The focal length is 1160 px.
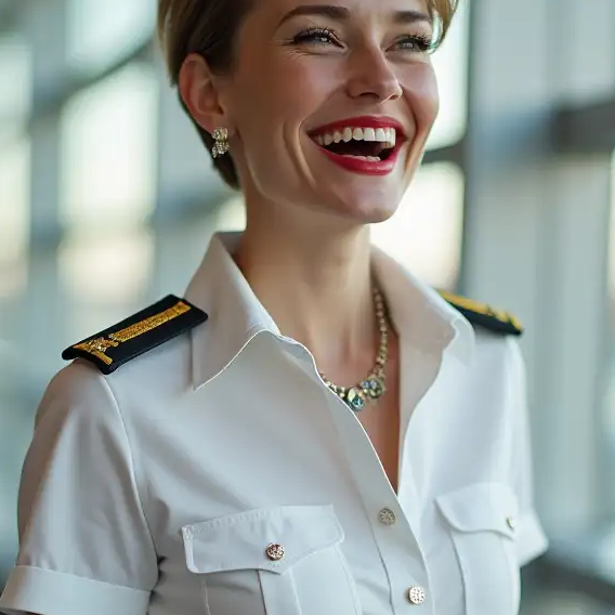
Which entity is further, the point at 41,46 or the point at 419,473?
the point at 41,46

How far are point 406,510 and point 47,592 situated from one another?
14.8 inches

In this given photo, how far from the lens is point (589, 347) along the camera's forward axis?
198 centimetres

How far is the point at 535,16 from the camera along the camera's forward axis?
1.91 meters

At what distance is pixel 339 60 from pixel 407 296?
31 cm

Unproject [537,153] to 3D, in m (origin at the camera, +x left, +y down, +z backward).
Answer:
(-0.38, -0.26, -1.93)

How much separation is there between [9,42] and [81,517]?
18.5 feet

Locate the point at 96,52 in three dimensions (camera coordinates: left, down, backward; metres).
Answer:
(0.83, -1.00, -4.65)

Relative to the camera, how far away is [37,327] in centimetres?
554

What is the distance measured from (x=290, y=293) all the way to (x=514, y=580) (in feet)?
1.36

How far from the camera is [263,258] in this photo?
1.33m

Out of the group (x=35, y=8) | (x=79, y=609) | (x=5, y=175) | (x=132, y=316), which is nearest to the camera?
(x=79, y=609)

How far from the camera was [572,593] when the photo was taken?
6.36 feet

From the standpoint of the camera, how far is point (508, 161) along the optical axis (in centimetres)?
189

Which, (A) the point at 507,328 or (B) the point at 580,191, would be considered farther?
(B) the point at 580,191

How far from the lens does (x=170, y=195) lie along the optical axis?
3.38 meters

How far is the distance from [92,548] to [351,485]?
0.89 feet

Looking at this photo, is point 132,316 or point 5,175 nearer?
point 132,316

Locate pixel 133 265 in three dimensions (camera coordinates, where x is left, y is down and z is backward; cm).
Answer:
(62, -15, -419)

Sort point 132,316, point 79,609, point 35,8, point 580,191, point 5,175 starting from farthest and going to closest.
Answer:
point 5,175 → point 35,8 → point 580,191 → point 132,316 → point 79,609

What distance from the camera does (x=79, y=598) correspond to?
44.3 inches

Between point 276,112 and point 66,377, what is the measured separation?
0.35m

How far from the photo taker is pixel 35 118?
517 cm
